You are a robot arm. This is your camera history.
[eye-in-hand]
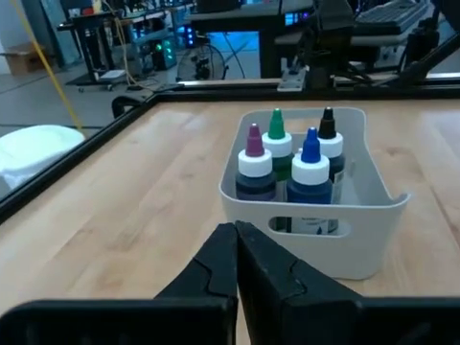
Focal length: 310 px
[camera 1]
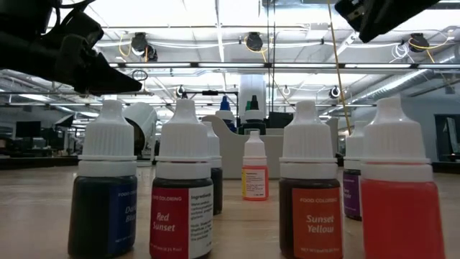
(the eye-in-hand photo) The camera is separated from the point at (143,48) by 453.4 centimeters.
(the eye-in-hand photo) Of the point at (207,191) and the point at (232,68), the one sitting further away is the point at (232,68).
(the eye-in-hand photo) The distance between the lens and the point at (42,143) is 116.6 centimeters.
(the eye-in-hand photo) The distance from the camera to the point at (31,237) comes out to 33.9 centimeters.
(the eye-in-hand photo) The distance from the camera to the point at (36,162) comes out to 105.2 centimeters.
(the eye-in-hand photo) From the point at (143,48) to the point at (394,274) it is 489.8 centimeters.
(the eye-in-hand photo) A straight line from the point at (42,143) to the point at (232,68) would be 264.5 centimeters long.
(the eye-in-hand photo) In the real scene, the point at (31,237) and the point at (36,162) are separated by 85.7 centimeters, point to point.
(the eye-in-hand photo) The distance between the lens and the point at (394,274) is 26.9 centimeters.
